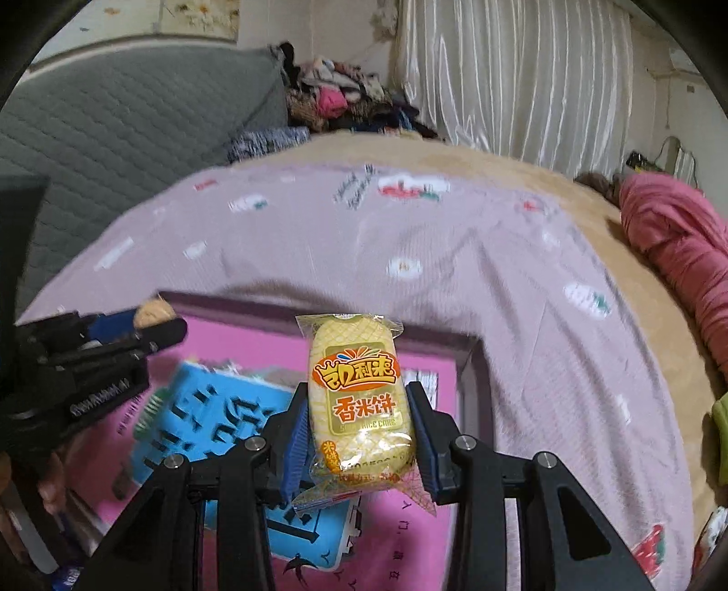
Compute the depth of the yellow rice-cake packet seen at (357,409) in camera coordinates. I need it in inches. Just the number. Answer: 3.9
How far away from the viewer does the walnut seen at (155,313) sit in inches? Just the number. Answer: 6.1
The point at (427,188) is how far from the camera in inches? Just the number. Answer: 19.1
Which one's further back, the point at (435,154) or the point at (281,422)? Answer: point at (435,154)
